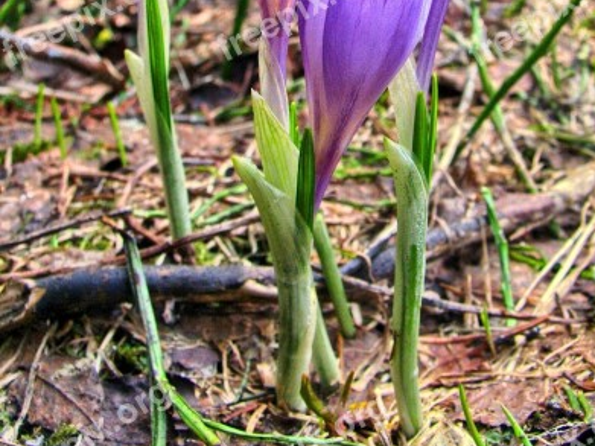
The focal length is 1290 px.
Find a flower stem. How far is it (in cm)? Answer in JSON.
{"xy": [407, 283], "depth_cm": 22.3}
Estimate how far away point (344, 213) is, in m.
0.305
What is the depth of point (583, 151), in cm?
33.3
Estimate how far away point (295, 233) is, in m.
0.219
